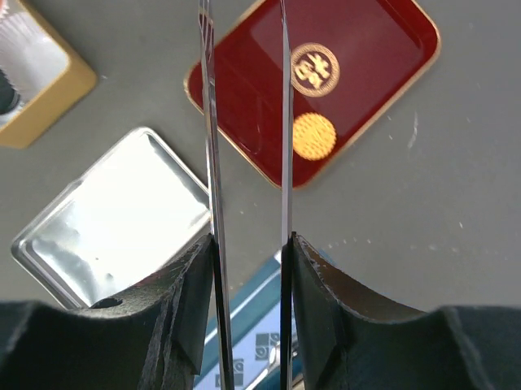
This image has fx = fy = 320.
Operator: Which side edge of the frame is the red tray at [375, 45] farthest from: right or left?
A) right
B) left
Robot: B
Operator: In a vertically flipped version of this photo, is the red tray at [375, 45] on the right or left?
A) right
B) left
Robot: A
